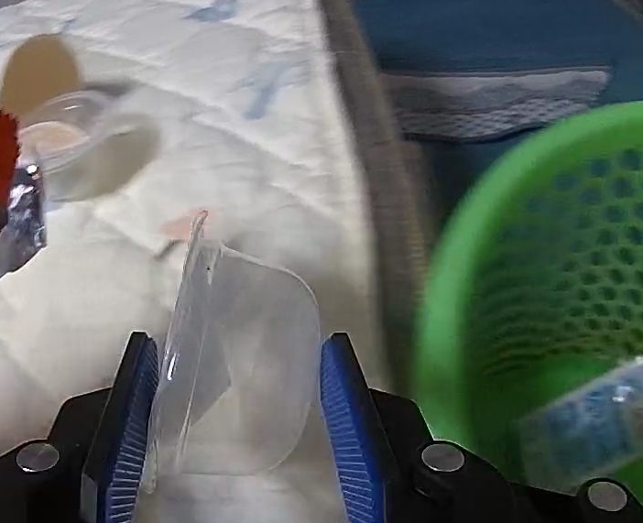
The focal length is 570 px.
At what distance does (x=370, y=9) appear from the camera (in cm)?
95.9

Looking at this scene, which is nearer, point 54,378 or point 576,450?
point 54,378

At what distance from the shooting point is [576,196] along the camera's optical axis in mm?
268

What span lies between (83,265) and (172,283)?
0.049 m

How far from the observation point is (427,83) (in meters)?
0.787

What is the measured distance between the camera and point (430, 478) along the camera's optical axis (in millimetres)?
80

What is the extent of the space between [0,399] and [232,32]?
10.86 inches

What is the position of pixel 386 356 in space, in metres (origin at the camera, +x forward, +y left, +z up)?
(0.204, -0.024, -0.035)

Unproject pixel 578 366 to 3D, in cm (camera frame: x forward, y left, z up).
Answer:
(40.5, -20.2, -8.5)

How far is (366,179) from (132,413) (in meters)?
0.194

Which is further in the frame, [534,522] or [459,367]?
[459,367]

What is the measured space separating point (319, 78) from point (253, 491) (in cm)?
22.2

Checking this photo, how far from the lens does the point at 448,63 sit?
0.816 m

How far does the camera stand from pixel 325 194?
0.257m

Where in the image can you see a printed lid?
(234,376)

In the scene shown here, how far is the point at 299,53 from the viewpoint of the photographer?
0.328 metres

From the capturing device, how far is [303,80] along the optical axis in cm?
30.4

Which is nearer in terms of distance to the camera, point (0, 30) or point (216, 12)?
point (216, 12)
